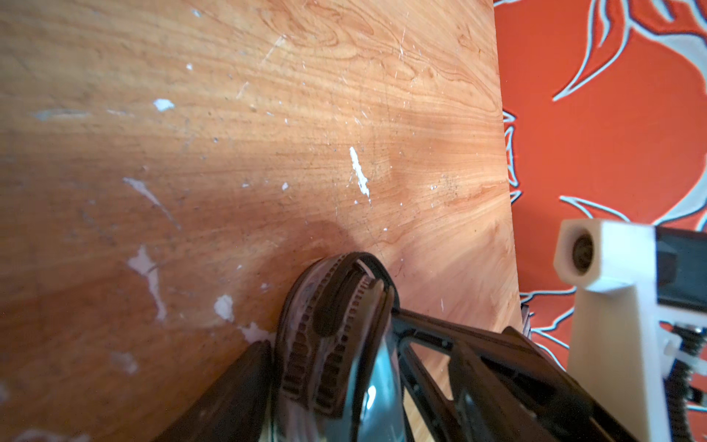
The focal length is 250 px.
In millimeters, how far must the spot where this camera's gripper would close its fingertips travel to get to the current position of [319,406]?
24

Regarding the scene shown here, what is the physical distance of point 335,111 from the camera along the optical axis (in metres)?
0.13

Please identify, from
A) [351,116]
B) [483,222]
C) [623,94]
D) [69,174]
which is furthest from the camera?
[623,94]

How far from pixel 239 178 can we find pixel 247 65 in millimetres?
42

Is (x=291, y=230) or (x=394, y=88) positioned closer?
(x=291, y=230)

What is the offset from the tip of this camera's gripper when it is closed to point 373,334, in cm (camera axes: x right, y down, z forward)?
(0.5, -1.2, -1.2)

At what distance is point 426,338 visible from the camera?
118 millimetres

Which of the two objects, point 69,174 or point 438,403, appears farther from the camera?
point 438,403

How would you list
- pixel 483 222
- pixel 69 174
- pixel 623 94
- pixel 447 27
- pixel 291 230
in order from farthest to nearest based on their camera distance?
pixel 623 94 → pixel 483 222 → pixel 447 27 → pixel 291 230 → pixel 69 174

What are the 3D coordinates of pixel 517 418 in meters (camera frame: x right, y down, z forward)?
(0.040, 0.048, 0.061)

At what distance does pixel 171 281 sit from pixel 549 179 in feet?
1.85

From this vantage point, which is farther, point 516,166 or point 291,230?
point 516,166

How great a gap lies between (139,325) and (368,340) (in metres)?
0.07

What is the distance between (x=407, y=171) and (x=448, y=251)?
89mm

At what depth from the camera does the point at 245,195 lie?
94 millimetres

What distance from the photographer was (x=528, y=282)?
505mm

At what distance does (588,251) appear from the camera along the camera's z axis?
132 mm

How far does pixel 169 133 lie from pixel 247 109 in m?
0.03

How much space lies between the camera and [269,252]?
10.0 cm

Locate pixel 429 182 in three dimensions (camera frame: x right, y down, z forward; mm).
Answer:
(59, -25, 205)

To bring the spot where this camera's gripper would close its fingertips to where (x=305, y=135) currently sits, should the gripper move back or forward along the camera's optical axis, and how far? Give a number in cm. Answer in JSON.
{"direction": "forward", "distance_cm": 2.1}

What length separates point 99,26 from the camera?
0.222ft

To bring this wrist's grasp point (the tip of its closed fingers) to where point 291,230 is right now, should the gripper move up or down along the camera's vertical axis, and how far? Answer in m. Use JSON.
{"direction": "up", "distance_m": 0.044}

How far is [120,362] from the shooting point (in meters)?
0.07

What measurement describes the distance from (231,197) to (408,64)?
0.17m

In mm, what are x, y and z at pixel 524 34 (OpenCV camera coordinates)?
(298, -300, 441)

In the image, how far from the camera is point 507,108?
0.48m
